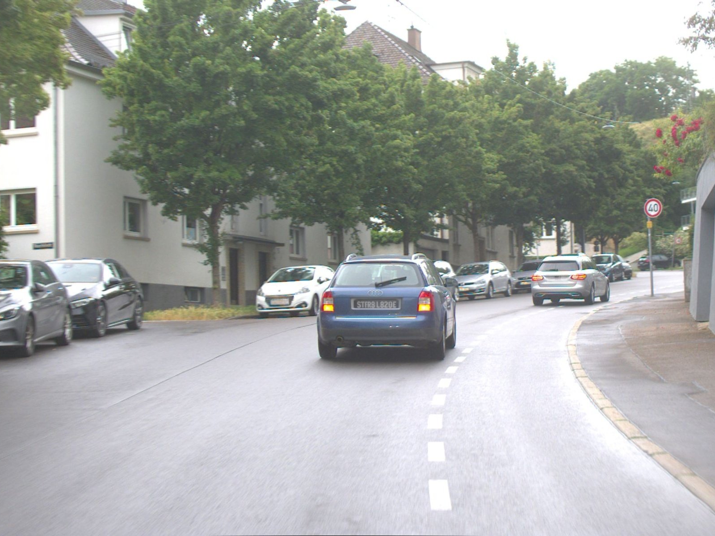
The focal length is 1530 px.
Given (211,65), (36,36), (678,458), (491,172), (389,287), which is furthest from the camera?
(491,172)

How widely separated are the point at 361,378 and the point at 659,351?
5.59m

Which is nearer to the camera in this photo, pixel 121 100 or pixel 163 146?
pixel 163 146

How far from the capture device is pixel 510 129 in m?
67.3

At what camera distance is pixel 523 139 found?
6873 cm

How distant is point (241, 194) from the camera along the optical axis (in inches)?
1800

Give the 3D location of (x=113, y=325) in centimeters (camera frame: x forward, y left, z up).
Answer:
(2719, 435, -101)

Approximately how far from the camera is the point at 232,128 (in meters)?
42.2

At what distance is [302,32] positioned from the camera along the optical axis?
4355 centimetres

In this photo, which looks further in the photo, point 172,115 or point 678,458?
point 172,115

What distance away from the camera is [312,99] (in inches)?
1669

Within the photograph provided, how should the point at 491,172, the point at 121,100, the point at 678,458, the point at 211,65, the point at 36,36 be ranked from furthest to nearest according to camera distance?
1. the point at 491,172
2. the point at 121,100
3. the point at 211,65
4. the point at 36,36
5. the point at 678,458

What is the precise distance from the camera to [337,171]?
51018 mm

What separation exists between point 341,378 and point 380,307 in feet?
6.89

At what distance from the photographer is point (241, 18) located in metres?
41.8

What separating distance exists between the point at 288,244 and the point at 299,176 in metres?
5.42

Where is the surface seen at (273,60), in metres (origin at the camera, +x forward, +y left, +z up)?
(41.84, 2.29, 5.64)

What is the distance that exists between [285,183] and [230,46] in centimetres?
623

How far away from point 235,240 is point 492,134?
24997 mm

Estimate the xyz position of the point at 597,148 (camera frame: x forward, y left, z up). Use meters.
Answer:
(74.79, -11.68, 5.77)

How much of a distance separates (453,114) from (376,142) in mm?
7974

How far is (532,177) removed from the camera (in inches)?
2742

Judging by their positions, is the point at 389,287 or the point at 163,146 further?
the point at 163,146
